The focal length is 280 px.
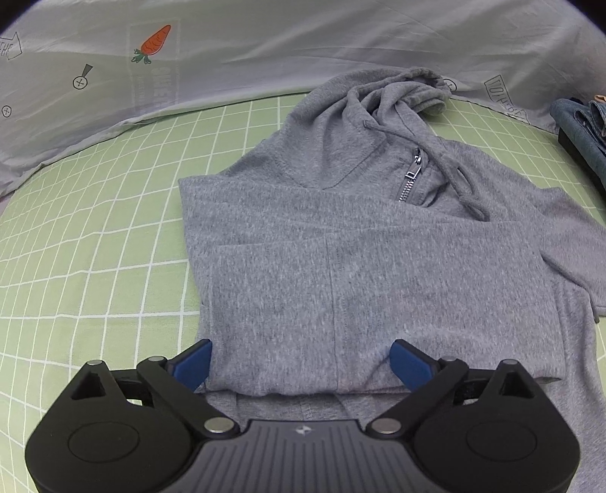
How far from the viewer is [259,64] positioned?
326 mm

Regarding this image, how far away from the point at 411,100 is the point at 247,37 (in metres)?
0.243

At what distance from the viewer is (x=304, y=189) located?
219 mm

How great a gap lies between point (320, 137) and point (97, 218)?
0.261 meters

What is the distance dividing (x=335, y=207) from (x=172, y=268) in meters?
0.140

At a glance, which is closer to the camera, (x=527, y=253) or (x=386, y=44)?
(x=527, y=253)

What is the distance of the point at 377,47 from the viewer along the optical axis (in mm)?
305

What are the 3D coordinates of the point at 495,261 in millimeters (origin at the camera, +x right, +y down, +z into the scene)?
(140, -11, 170)

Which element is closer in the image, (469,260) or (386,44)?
(469,260)

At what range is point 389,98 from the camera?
0.248m

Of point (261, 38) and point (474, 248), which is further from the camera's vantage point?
point (261, 38)

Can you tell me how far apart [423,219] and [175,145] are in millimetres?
301

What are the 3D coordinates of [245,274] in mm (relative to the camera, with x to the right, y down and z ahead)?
(-37, -2, 180)

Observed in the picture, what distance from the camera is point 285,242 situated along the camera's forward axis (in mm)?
193

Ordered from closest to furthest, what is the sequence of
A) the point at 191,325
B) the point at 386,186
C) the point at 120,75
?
the point at 191,325 < the point at 386,186 < the point at 120,75

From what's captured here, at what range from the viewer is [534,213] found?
0.677ft

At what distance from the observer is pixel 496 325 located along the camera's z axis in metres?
0.154

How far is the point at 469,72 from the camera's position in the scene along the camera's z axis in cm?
30.7

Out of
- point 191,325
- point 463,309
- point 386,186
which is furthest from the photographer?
point 386,186

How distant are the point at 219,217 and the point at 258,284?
0.071 meters

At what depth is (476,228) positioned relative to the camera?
0.179m

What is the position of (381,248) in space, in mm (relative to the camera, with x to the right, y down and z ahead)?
(52, -19, 183)

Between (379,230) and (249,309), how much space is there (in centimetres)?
10.2
